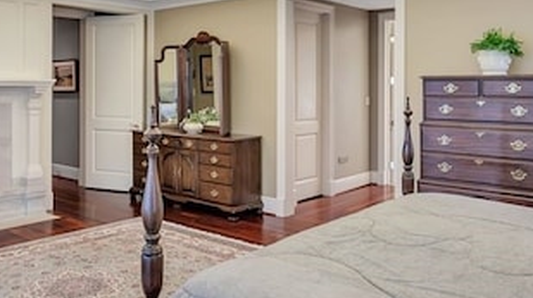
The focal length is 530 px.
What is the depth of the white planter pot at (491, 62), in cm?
376.2
